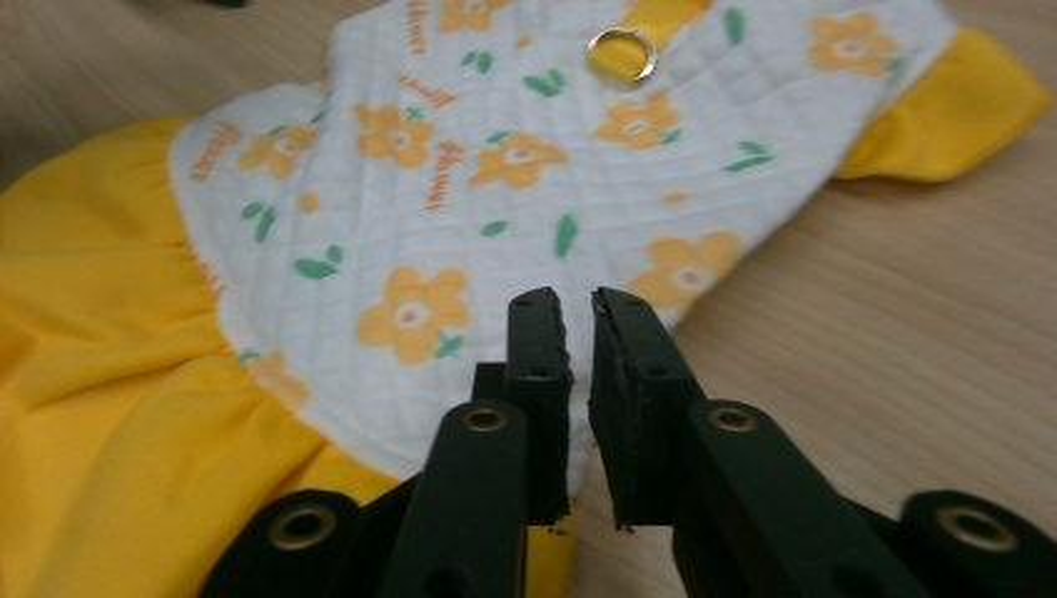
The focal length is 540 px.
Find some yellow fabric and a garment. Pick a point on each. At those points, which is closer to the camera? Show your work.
Yellow fabric: at (978, 100), depth ≈ 16.0 cm
Garment: at (160, 437), depth ≈ 12.5 cm
Comparison: 12.5 < 16.0
Answer: garment
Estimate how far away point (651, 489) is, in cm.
7.7
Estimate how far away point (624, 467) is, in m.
0.078
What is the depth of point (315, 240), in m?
0.162
